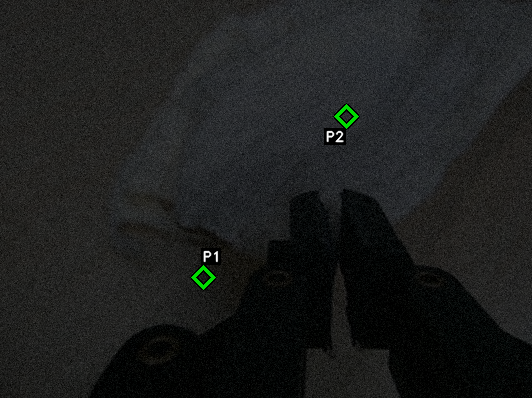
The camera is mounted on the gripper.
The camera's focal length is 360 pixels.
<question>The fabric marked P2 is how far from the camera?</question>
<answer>about 21.2 centimetres</answer>
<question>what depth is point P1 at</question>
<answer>about 17.7 centimetres</answer>
